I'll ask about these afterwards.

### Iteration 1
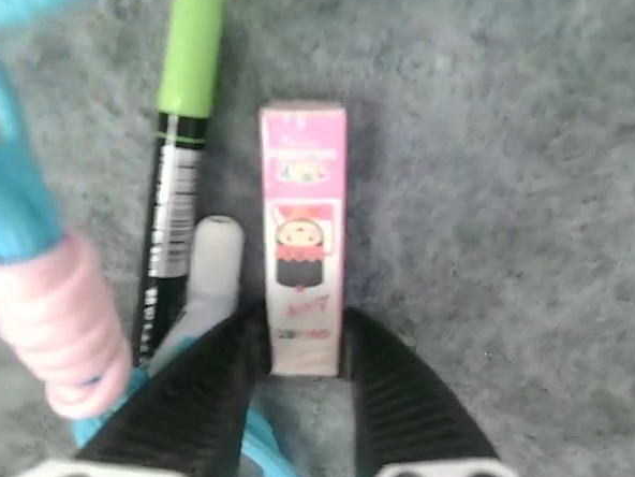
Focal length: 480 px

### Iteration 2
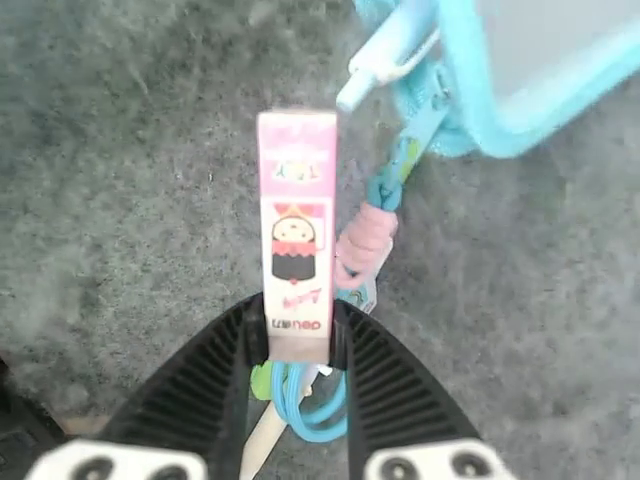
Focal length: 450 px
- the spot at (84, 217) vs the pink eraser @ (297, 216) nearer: The pink eraser @ (297, 216).
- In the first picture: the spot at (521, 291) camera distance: 12.2 centimetres.
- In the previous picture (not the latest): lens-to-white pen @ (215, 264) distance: 11.1 centimetres.
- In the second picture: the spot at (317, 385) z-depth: 21.7 centimetres.
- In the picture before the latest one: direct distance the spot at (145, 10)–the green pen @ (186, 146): 2.8 centimetres.
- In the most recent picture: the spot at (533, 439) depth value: 23.6 centimetres.
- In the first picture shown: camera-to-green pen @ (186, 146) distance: 10.0 centimetres.
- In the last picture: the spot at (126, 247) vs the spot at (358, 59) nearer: The spot at (358, 59).
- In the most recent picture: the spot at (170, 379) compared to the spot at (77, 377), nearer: The spot at (170, 379).
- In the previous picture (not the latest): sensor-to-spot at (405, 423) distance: 8.8 centimetres.
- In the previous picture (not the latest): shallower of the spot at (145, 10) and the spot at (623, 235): The spot at (145, 10).
